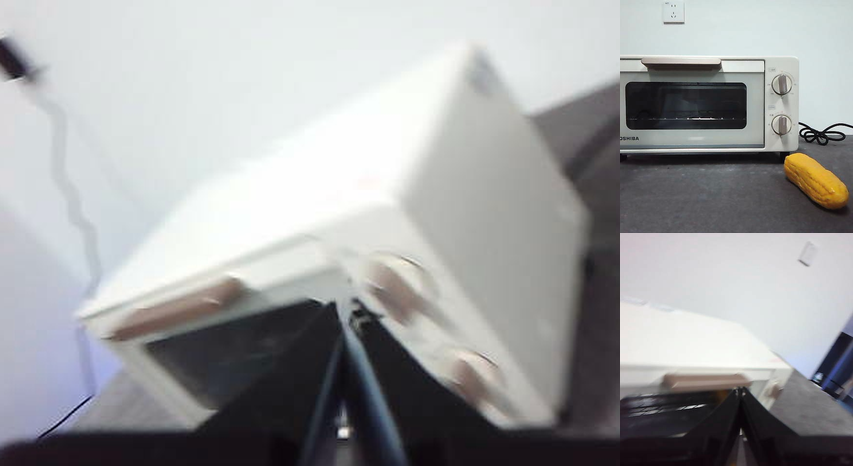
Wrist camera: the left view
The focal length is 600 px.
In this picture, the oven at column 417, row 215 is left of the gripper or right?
Right
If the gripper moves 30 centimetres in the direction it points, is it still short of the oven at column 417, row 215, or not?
No
